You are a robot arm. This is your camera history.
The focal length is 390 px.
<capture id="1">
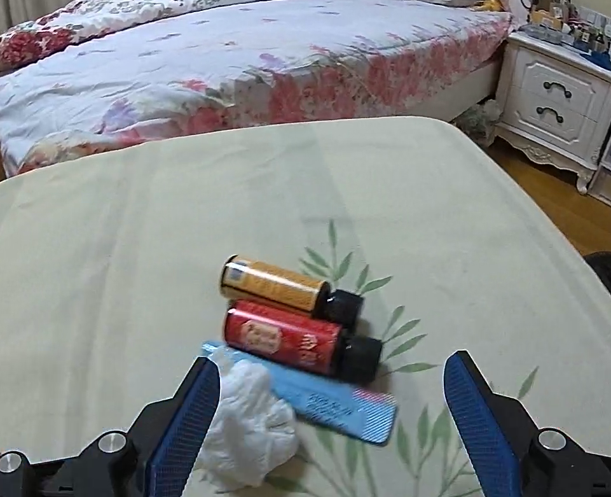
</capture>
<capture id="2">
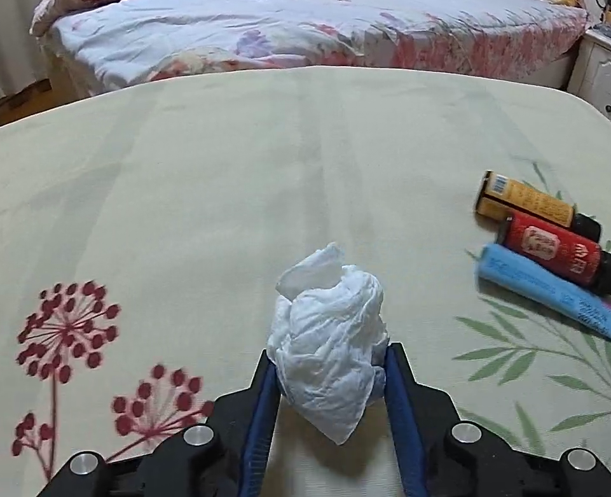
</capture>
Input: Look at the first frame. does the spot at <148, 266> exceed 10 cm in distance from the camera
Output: Yes.
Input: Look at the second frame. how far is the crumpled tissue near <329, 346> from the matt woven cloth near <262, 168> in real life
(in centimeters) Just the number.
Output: 14.6
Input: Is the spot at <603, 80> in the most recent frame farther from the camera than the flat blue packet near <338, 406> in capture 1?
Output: Yes.
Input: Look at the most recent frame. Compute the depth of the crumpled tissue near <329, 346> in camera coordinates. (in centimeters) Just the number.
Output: 9.5
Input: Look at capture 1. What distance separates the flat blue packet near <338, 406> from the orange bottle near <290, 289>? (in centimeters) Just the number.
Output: 5.9
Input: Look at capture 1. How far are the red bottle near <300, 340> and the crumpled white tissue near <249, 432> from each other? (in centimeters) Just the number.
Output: 4.9
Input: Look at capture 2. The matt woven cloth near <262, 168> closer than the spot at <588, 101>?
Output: Yes.
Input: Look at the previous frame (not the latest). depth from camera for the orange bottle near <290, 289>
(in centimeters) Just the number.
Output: 18.3
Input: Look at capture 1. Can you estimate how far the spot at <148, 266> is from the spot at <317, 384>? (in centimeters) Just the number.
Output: 12.7
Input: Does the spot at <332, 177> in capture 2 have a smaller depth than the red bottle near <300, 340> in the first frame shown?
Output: No.
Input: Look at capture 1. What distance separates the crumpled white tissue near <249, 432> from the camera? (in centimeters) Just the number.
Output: 12.4
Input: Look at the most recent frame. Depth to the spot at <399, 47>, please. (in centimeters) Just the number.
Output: 54.6
